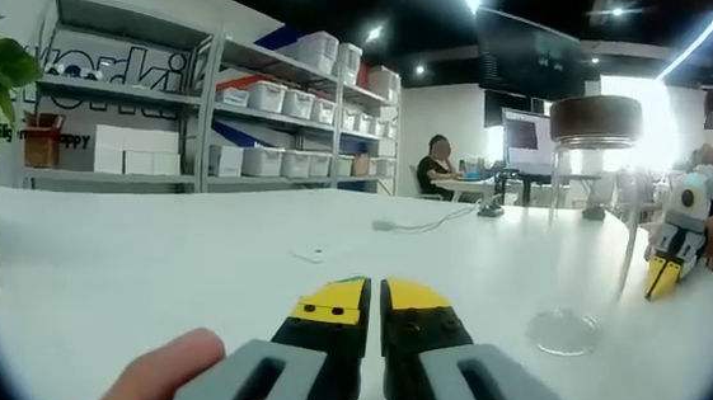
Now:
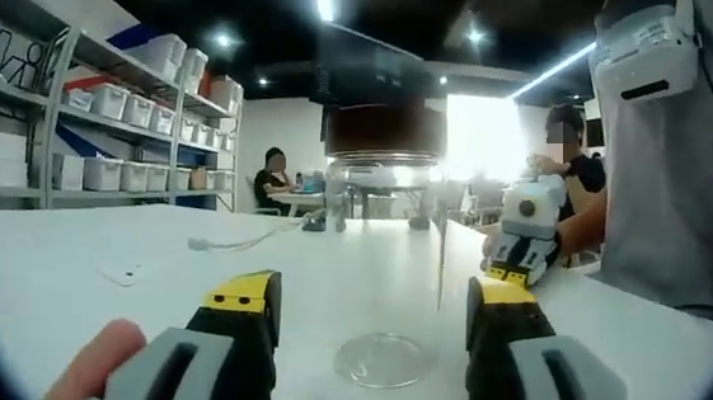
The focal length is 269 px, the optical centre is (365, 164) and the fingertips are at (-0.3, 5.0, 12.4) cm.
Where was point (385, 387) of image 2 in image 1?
[566, 354]
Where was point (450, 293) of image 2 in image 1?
[632, 276]
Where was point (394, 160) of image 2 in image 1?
[605, 144]
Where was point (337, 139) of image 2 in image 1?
[558, 123]
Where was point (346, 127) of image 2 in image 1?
[567, 111]
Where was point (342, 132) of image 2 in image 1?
[563, 117]
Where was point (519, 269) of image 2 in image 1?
[676, 260]
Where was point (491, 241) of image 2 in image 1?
[655, 231]
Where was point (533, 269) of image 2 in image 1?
[686, 261]
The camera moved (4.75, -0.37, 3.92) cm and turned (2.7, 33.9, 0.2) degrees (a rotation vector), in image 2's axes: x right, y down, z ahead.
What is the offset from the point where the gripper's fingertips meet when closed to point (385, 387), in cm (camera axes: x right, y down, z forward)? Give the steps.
Match in image 1: (566, 354)
Lens distortion: noticeable, but triangulation still works here
Corrected for the turn = (566, 354) rotated by (-2.7, -33.9, -0.2) degrees = (382, 332)
Shift in y = 332 - 387 = -55 px
Pixels from centre = 332 - 164 = 168 px
Depth = (focal length × move down - pixels from centre × move ahead) / shift = (269 × (-0.37) - 168 × 3.92) / (-55) = (-99.53 - 658.56) / (-55) = -758.09 / (-55) = 13.8 cm
Right of the camera ≈ 1.4 cm
Down from the camera ≈ 15.5 cm
Offset = (right, down, depth) - fingertips = (1.4, 15.5, 13.8) - (-0.3, 5.0, 12.4) = (1.7, 10.5, 1.4) cm
Would the fingertips close on that exact spot? no
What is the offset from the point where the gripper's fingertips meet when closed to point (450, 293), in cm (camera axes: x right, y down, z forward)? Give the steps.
Match in image 1: (632, 276)
Lens distortion: too large to triangulate
Estimated depth ≈ 30.2 cm
Right of the camera ≈ 10.9 cm
Down from the camera ≈ 16.5 cm
Offset = (right, down, depth) - fingertips = (10.9, 16.5, 30.2) - (-0.3, 5.0, 12.4) = (11.2, 11.5, 17.8) cm
Would the fingertips close on that exact spot? no
